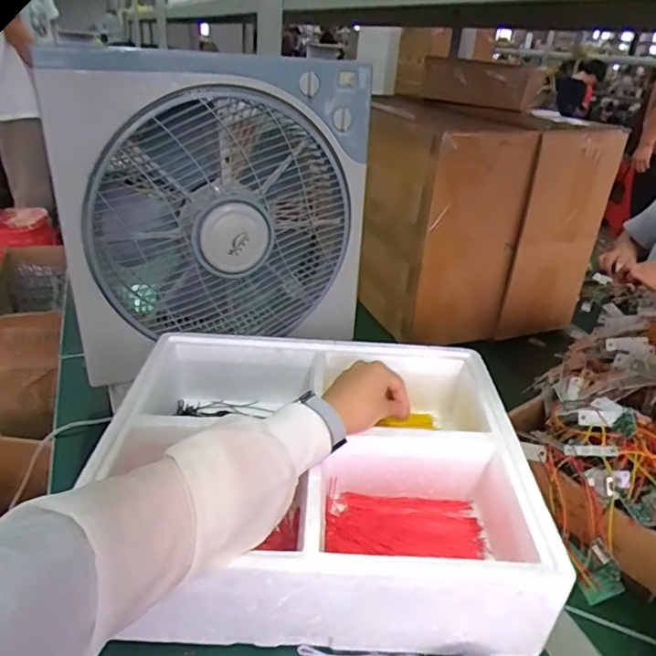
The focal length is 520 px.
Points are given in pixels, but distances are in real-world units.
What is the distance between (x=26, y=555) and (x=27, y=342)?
3.691 ft

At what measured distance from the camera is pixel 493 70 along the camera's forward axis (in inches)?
36.42

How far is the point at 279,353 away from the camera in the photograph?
2.130ft

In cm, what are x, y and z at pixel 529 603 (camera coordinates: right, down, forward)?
(15.0, 20.5, 39.0)

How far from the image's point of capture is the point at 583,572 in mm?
515

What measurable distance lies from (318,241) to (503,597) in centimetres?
46.5

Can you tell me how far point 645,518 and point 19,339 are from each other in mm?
1294

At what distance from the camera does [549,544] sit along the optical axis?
0.41 m

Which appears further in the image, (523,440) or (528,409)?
(528,409)

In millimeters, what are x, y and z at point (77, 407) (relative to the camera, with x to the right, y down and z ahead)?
(-363, 116, 759)

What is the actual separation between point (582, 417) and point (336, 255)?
36.1cm

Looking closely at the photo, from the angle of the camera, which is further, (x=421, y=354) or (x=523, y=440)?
(x=421, y=354)

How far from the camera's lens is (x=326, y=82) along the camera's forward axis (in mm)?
630

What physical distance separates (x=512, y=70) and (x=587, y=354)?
52.5cm

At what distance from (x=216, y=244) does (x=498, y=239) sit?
0.45m

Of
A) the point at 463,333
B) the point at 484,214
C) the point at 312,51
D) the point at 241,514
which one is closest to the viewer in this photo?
the point at 241,514

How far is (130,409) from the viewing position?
1.651 ft

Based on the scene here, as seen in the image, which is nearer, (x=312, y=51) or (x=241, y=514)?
(x=241, y=514)

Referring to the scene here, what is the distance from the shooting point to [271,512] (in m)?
0.39

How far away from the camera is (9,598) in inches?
10.34

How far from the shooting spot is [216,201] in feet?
2.01

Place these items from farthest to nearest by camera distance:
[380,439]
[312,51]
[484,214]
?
1. [484,214]
2. [312,51]
3. [380,439]

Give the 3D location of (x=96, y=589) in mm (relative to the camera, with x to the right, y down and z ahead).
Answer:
(-129, 146, 292)
